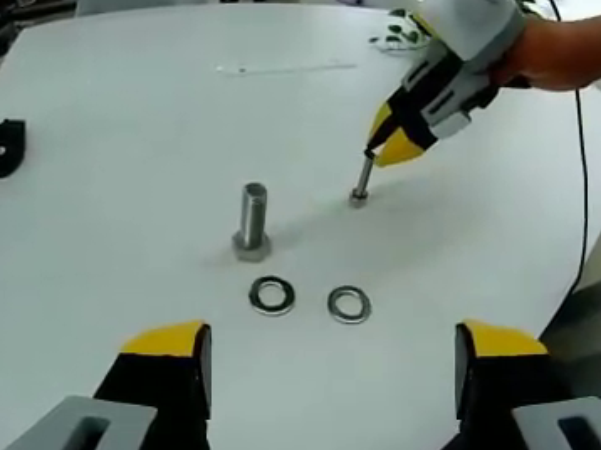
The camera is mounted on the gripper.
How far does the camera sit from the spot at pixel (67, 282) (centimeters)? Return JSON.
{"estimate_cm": 25}
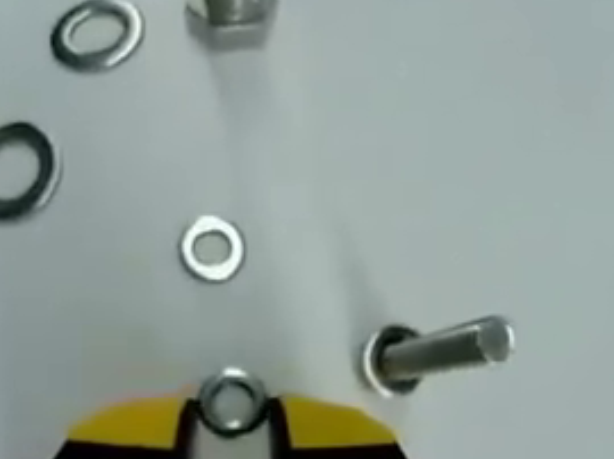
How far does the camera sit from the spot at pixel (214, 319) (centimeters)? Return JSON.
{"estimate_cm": 13}
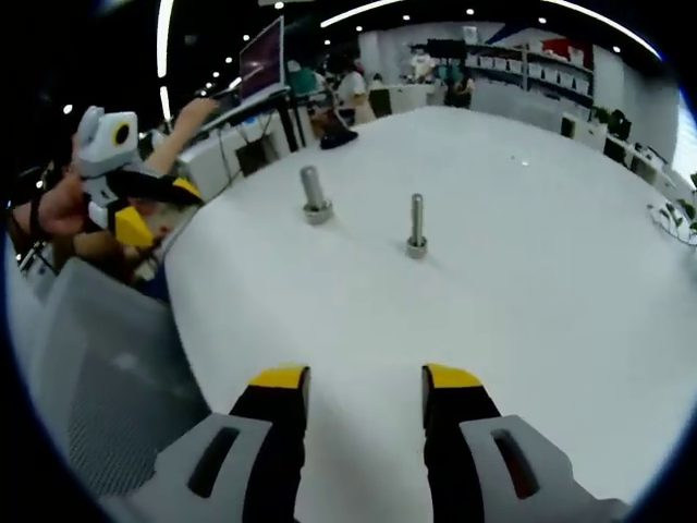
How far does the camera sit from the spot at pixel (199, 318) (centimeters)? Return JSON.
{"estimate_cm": 20}
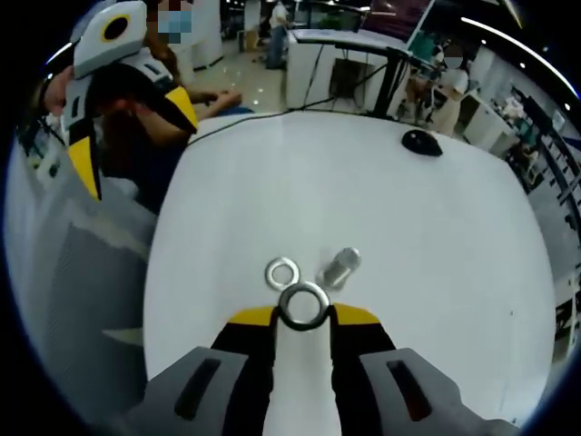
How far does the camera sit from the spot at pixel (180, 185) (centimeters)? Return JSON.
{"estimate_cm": 25}
